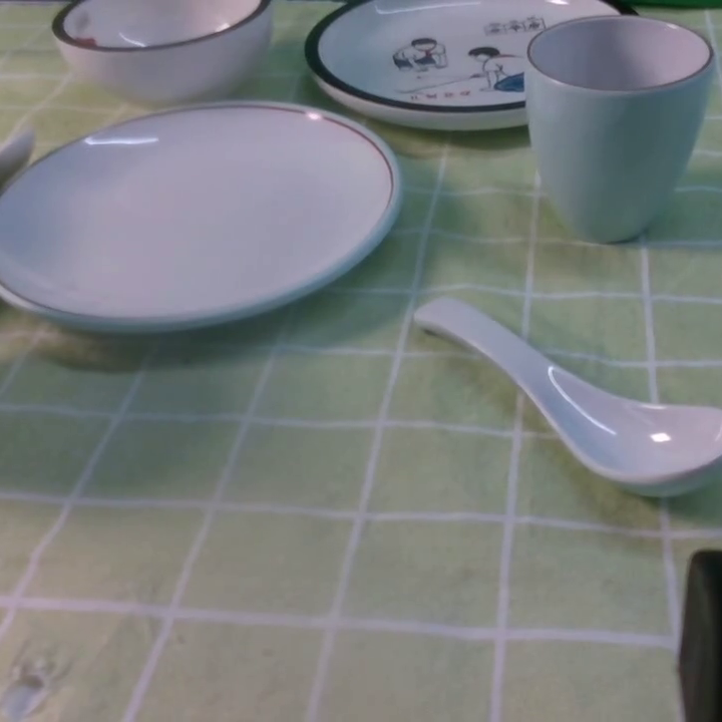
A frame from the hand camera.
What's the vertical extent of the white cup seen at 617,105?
7.5 centimetres
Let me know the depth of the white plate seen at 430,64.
52.5 centimetres
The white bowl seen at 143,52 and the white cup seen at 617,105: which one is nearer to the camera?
the white cup
